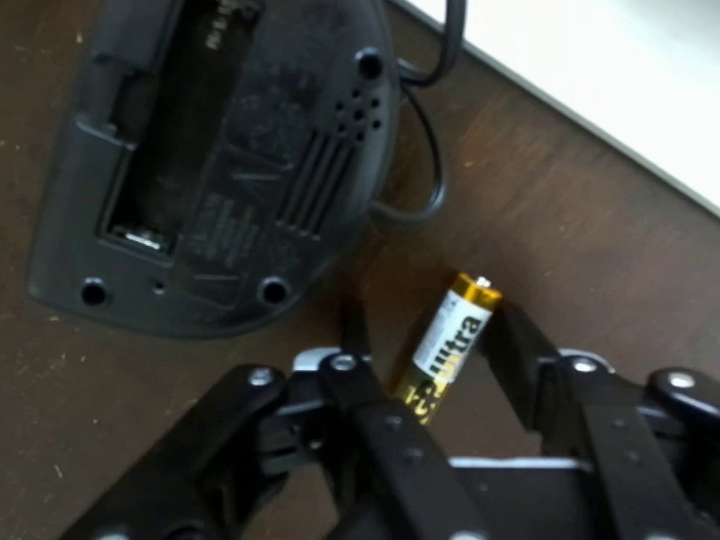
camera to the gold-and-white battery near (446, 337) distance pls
Approx. 161 mm.
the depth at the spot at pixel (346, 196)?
Approx. 123 mm.
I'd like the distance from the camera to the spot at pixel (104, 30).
Approx. 106 mm.
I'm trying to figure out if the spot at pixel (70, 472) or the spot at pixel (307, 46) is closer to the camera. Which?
The spot at pixel (307, 46).
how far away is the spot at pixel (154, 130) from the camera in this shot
Approx. 117 mm.
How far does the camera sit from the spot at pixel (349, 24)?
Approx. 112 mm.
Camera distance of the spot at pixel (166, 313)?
Approx. 124 mm.
